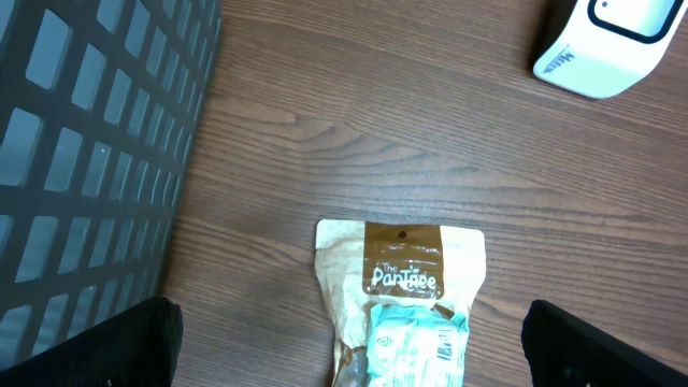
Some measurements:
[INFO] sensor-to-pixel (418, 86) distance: 0.353m.
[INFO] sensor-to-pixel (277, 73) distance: 0.347m.
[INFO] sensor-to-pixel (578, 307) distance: 0.339m.
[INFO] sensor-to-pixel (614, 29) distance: 0.297m.
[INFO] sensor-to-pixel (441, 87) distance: 0.354m.
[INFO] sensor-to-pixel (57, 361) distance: 0.060m.
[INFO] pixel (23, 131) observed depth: 0.120m.
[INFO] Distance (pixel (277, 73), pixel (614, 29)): 0.304m.
